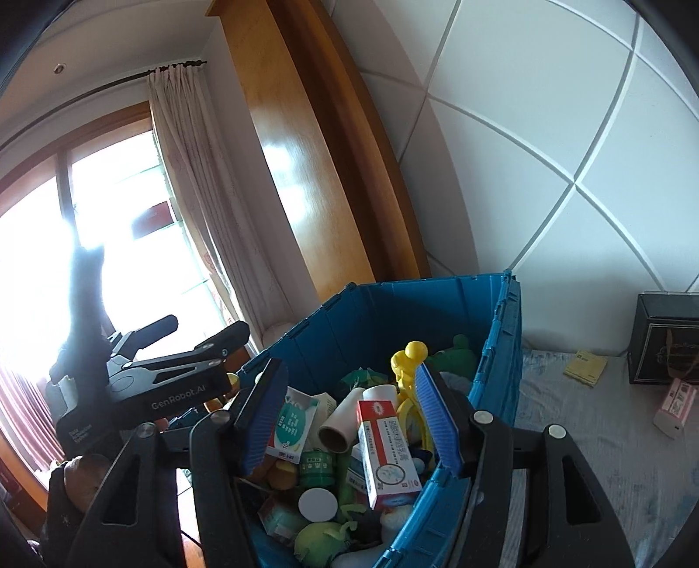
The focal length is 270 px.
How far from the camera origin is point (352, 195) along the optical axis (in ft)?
2.262

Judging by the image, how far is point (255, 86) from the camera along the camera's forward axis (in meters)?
0.670

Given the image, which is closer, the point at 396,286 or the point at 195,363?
the point at 195,363

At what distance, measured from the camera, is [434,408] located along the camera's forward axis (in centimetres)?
9.9

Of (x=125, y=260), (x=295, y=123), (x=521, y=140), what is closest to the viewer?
(x=521, y=140)

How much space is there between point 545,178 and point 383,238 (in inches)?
18.15

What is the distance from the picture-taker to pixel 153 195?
3.729 ft

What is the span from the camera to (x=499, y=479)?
5.2 cm

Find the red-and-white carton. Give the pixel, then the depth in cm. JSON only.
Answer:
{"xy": [387, 455], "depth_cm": 21.5}

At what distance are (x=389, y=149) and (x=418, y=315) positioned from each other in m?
0.433

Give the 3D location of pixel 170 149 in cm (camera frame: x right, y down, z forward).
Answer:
(-88.9, -72.6, 96.3)

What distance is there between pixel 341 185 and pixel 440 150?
0.278 meters

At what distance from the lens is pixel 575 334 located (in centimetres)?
52.7

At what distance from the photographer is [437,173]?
2.059 ft

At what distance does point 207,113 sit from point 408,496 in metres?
1.760

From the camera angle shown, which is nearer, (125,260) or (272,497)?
(272,497)

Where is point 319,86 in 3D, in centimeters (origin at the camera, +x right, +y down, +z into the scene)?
(-8.5, -59.4, 58.7)

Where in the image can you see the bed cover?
[608, 444]

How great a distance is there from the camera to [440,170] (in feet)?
2.029
